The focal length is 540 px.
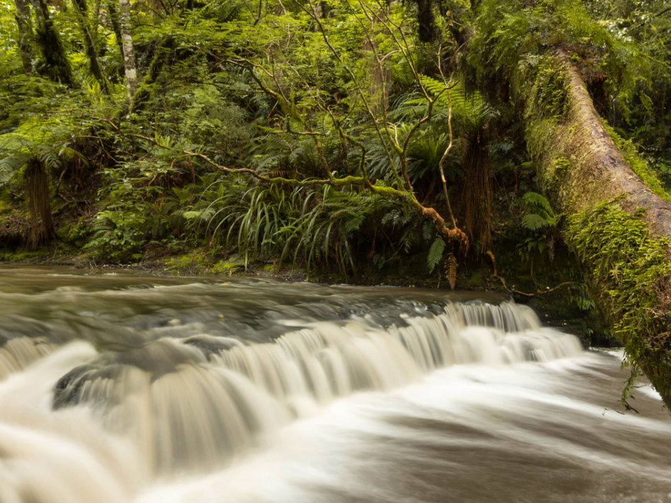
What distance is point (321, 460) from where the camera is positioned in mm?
3640

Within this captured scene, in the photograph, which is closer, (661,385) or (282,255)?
(661,385)

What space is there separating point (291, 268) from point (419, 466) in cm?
501

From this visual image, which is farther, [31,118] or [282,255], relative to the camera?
[31,118]

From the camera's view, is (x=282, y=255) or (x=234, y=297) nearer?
(x=234, y=297)

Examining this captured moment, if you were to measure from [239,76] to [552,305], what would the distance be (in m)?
7.97

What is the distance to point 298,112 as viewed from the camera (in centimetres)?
677

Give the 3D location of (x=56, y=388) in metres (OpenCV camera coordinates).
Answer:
(-1.67, 0.84, 3.70)

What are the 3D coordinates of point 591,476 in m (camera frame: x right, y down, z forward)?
(1.64, 1.43, 3.25)

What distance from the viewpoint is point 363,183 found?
6268 millimetres

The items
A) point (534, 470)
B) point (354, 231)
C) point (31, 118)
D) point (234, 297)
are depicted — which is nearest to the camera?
point (534, 470)

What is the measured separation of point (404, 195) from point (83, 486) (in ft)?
13.4

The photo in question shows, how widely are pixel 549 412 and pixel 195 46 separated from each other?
339 inches

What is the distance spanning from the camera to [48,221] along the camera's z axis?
10.5 meters

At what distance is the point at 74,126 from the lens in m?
9.81

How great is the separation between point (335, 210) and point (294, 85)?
7.90 ft

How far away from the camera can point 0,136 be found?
9.83 m

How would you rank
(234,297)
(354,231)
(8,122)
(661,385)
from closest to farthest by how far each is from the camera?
1. (661,385)
2. (234,297)
3. (354,231)
4. (8,122)

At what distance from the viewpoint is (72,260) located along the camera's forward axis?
10.0m

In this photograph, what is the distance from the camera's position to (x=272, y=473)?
3.48 metres

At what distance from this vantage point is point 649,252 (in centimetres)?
195

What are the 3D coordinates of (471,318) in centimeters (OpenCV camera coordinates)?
(157, 77, 600)

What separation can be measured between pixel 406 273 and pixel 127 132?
18.8 ft
